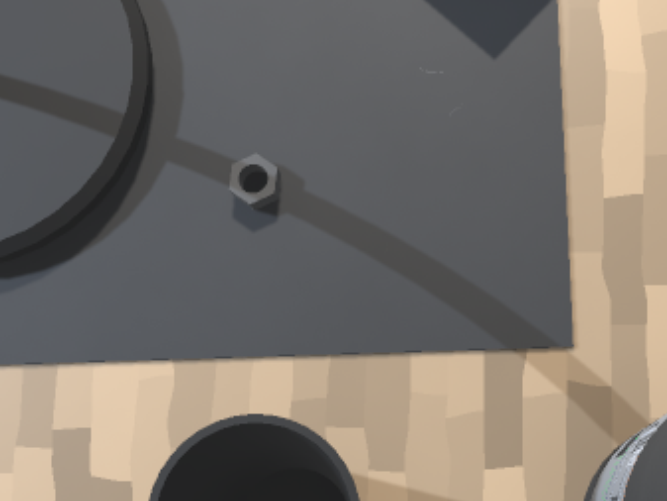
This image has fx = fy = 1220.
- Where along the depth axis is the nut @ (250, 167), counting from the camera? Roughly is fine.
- 0.52 metres.
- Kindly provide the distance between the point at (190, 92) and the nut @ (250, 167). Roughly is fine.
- 0.05 metres.
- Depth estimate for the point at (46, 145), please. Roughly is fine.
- 0.52 metres.
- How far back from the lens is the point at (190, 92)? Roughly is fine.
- 0.54 metres.
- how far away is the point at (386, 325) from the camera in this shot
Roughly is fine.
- 0.51 metres.
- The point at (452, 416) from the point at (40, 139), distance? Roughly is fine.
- 0.21 metres.
